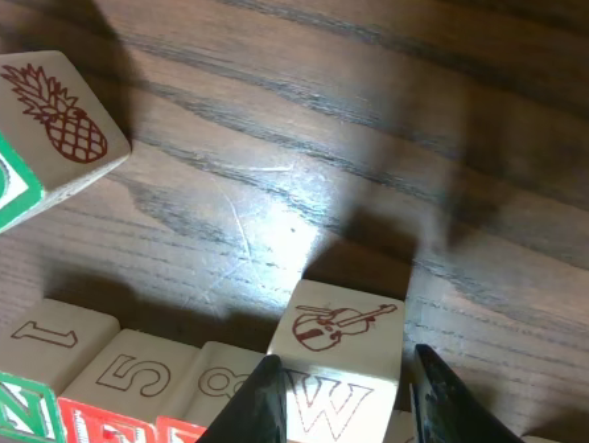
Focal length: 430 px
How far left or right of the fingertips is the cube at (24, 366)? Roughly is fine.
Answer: left 0.09 m
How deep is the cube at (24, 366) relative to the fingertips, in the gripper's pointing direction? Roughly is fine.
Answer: 0.02 m
